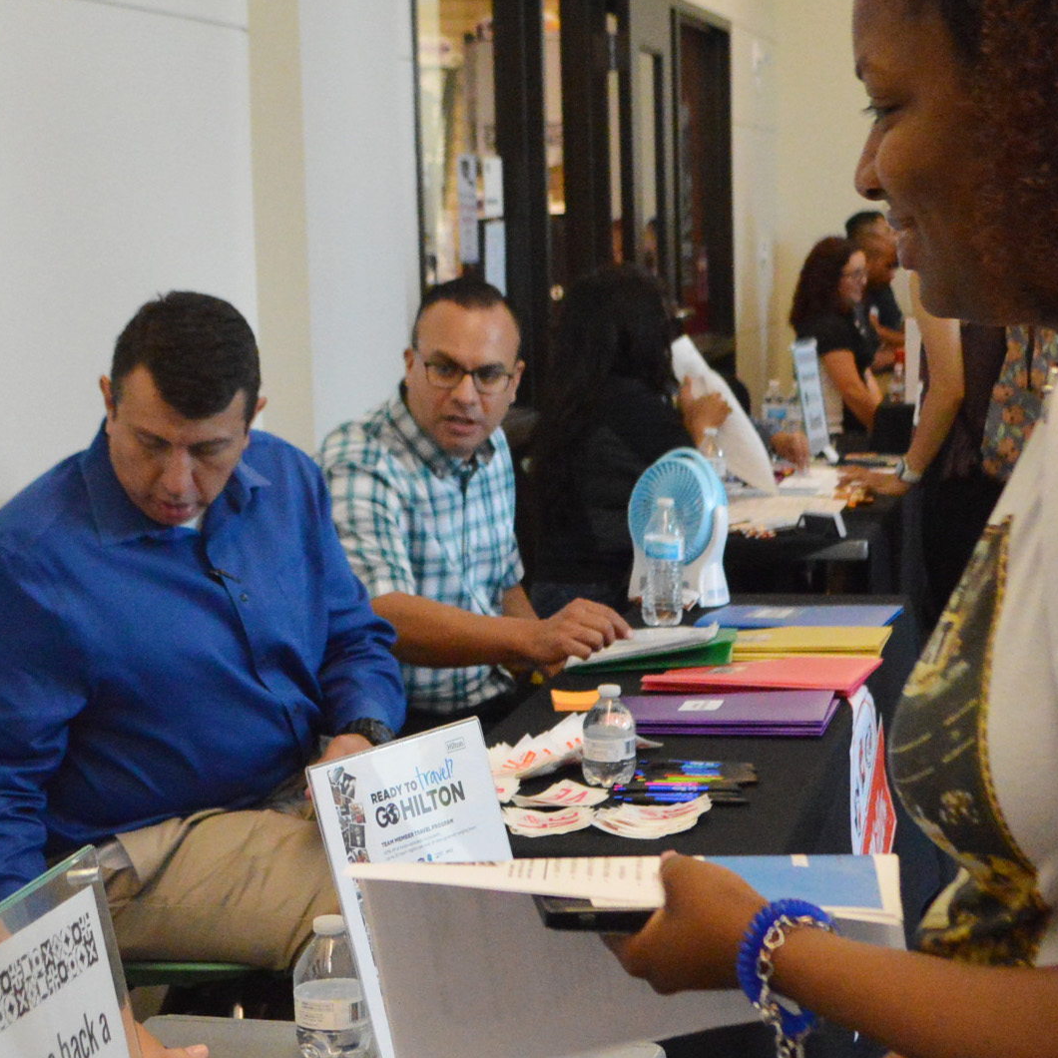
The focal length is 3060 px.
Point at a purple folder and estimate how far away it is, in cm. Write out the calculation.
Pixel: (735, 712)
Edges: (628, 712), (838, 704)
Size in pixels = √((838 - 628)² + (712 - 704)²) = 210 px
Physical size ≈ 22.7 cm
Depth = focal length · physical size / size in pixels = 3060 · 22.7 / 210 = 330.8 cm
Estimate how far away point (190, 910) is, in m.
2.956
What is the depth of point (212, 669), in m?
3.166
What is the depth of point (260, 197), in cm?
414.1
